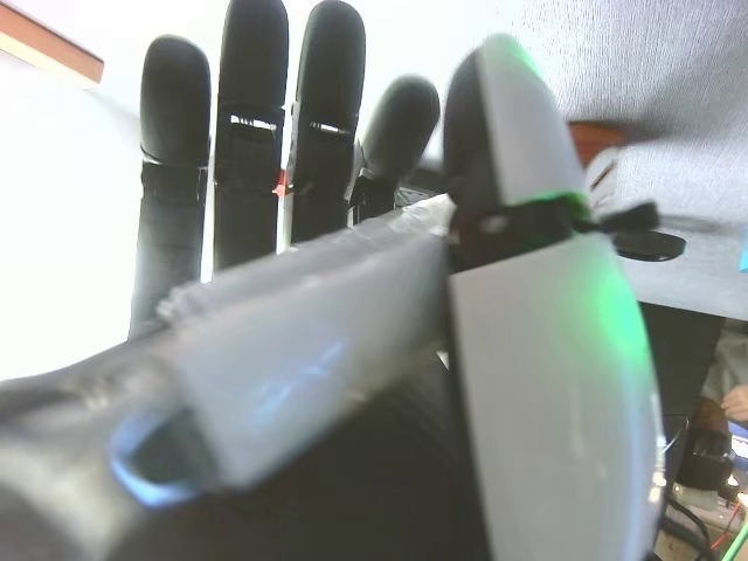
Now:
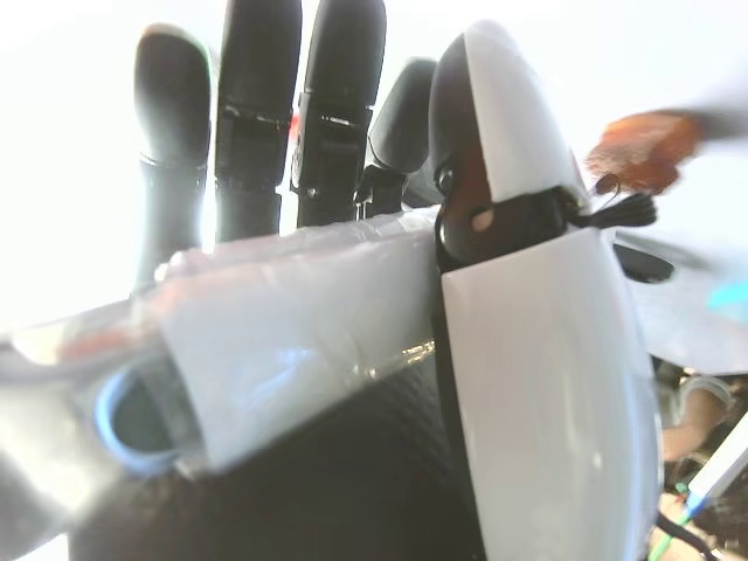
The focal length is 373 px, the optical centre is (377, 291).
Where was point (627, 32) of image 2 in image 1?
[519, 20]
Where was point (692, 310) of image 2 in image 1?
[727, 271]
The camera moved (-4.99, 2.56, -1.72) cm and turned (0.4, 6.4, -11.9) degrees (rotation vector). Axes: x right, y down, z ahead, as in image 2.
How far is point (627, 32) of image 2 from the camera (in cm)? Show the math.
Match in image 1: (519, 20)
Lens distortion: too large to triangulate
Estimated depth ≈ 14.4 cm
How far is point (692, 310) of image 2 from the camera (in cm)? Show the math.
Match in image 1: (727, 271)
Lens distortion: too large to triangulate
Estimated depth ≈ 36.7 cm
